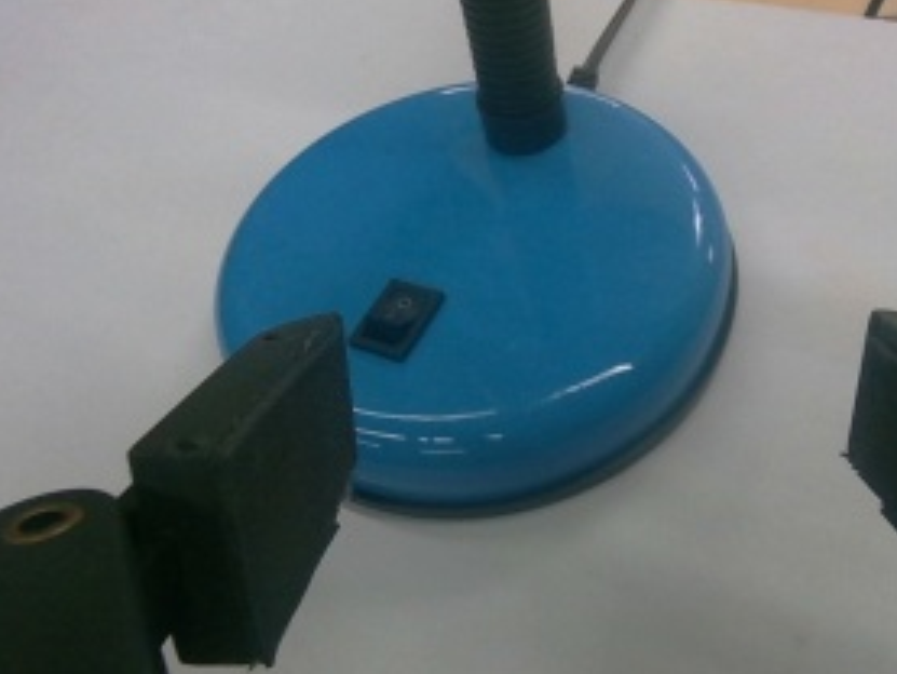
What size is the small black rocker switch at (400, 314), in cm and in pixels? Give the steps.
Actual size ≈ 1.9 cm
Opposite edges: (376, 351), (419, 287)
Size in pixels = √((419 − 376)² + (351 − 287)²) = 77 px
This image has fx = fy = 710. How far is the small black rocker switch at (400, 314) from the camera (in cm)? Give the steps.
Distance = focal length × actual size ÷ size in pixels = 710 × 1.9 ÷ 77 = 17.5 cm
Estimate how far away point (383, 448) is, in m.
0.15
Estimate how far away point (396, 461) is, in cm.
15.5
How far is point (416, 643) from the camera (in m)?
0.15
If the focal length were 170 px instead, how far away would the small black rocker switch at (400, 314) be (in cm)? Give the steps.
Distance = focal length × actual size ÷ size in pixels = 170 × 1.9 ÷ 77 = 4.2 cm
